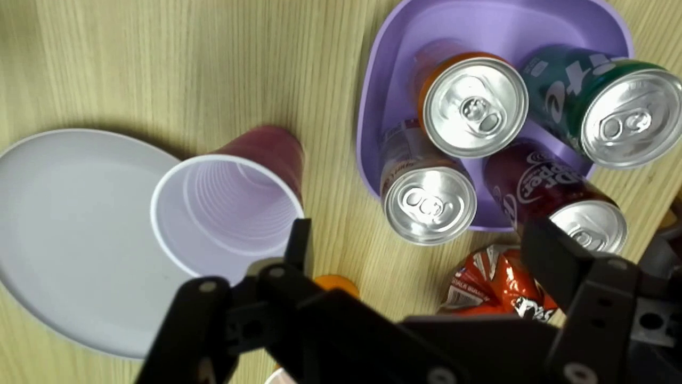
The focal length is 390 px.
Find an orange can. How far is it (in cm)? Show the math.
Position in the image: (470, 92)
Edge pixels: (445, 152), (484, 51)
Span in the image = sqrt((484 - 445)**2 + (152 - 51)**2) = 108 px
True span ~ 5.4 cm
Distance from the camera = focal length * true span / span in the image = 390 * 5.4 / 108 = 19.5 cm
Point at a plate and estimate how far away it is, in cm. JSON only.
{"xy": [88, 272], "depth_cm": 39.9}
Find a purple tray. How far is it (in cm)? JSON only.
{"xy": [503, 27], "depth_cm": 28.6}
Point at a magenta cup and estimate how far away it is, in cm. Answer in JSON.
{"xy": [226, 198], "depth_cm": 29.1}
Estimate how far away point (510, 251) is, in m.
0.321
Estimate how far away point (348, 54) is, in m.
0.301
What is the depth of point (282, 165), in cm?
23.0
